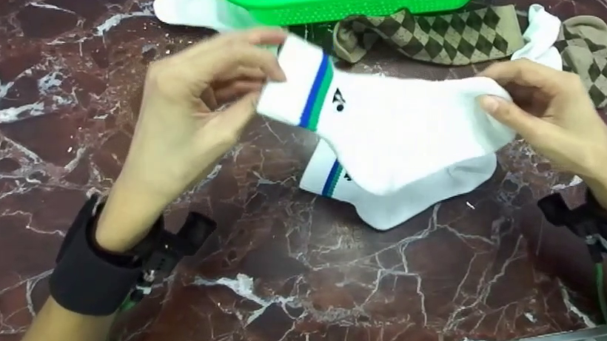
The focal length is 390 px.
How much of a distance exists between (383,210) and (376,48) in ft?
0.732

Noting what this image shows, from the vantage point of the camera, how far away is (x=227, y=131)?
0.897 feet

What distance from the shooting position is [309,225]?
1.526 ft

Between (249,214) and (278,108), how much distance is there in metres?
0.222

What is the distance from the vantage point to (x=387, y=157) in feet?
1.027

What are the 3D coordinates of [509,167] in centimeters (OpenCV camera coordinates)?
(26.3, -0.3, 46.2)

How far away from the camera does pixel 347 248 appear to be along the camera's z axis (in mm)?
456

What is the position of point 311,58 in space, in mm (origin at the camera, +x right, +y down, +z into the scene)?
(7, -89, 306)

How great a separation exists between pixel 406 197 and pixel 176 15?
36.9 cm

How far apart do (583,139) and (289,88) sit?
24.3 cm

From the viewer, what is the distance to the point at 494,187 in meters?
0.458

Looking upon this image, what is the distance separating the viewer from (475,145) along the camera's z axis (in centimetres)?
34.5

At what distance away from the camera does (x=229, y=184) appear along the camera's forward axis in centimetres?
48.4

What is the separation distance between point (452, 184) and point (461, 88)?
15.3cm

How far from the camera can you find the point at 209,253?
46.5cm

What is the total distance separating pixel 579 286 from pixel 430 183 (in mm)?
219

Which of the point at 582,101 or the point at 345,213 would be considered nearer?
the point at 582,101

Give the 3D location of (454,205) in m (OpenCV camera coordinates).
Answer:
(0.185, 0.043, 0.457)

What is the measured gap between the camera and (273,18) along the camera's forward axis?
0.486 m
